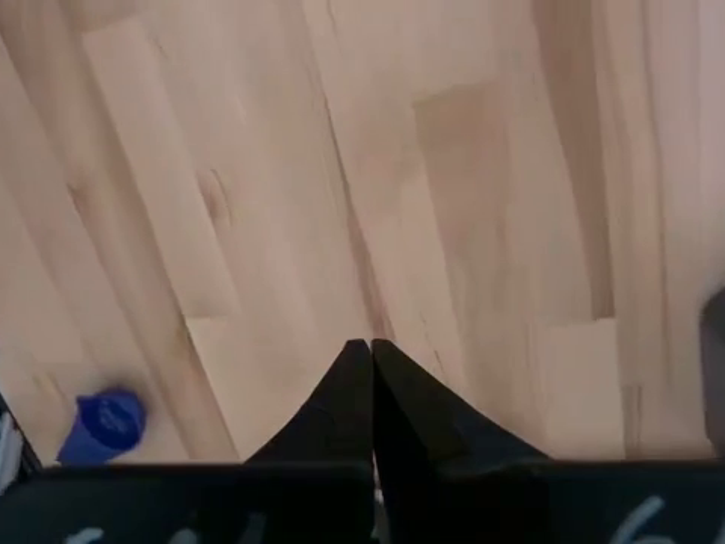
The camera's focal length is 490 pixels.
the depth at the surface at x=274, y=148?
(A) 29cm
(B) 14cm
A
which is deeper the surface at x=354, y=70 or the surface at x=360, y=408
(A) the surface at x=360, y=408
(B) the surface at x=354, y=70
B
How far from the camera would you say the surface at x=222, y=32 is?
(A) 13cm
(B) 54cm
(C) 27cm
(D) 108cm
C
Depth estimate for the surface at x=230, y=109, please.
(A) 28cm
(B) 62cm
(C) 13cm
A
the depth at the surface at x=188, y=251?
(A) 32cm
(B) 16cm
A
